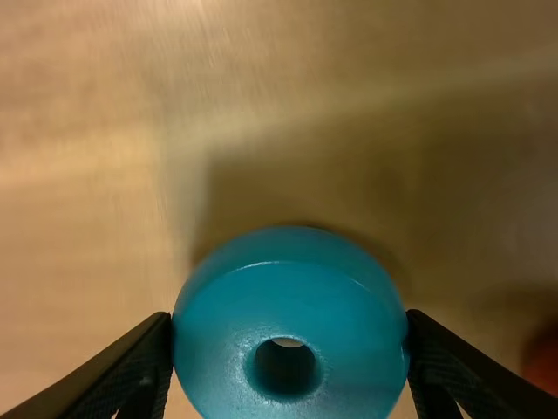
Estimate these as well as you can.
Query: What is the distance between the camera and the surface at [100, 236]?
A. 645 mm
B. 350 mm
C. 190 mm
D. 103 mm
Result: D
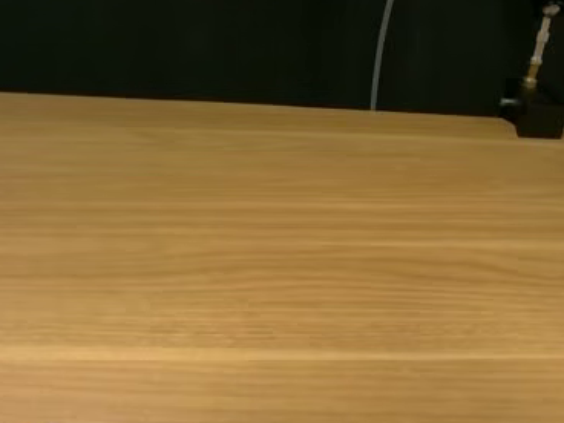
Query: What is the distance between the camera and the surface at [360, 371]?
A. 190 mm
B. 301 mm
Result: B
